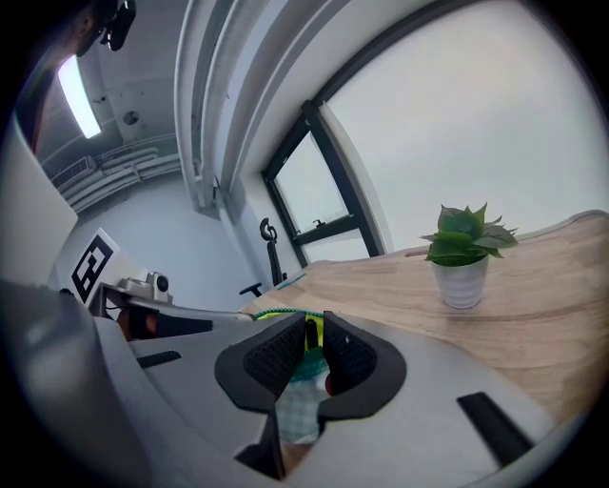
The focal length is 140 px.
The distance from the black pen seen at <309, 330> to point <331, 224> is 1.06 metres.
The image puts the black pen seen at <309, 330> at a depth of 0.10 metres.
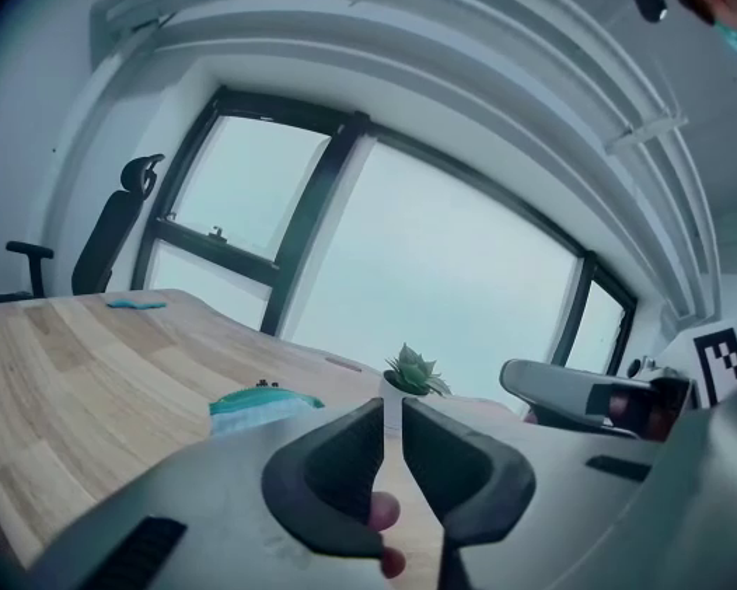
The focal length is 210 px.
The distance from point <209, 309> to point <512, 380> is 0.83 metres.
The image puts point <401, 230> at a depth of 1.01 metres.
